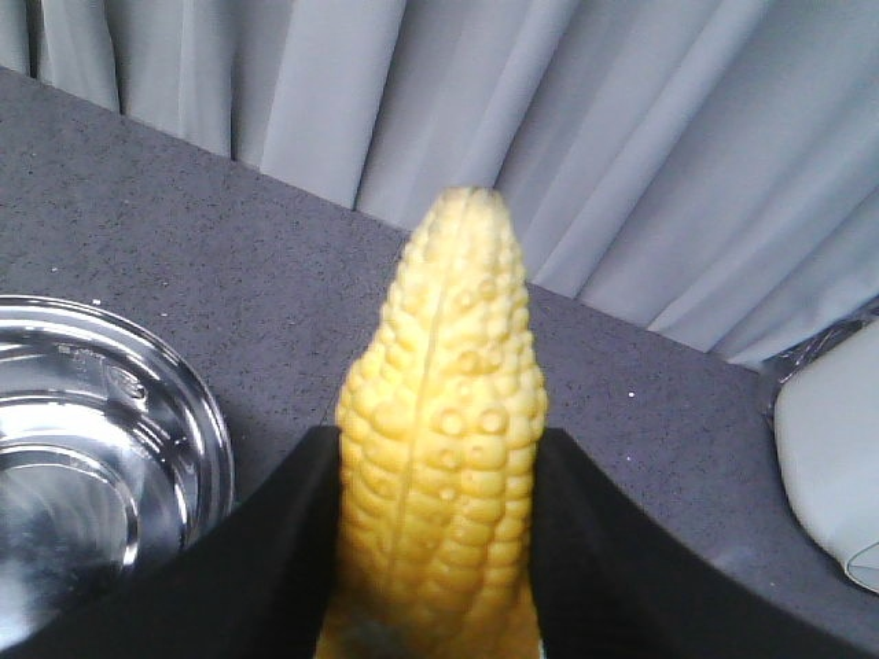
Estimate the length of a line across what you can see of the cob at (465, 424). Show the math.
Actual size: about 3.4 cm
Opposite edges: (337, 421), (543, 427)
Size in the image = sqrt((543 - 337)^2 + (427 - 421)^2) = 206 px
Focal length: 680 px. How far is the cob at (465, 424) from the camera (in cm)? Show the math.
Distance = focal length * actual size / size in the image = 680 * 3.4 / 206 = 11.2 cm
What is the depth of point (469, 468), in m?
0.105
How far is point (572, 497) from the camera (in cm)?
9.2
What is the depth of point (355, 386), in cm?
11.3
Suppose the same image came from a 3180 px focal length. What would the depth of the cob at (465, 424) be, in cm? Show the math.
Distance = focal length * actual size / size in the image = 3180 * 3.4 / 206 = 52.5 cm
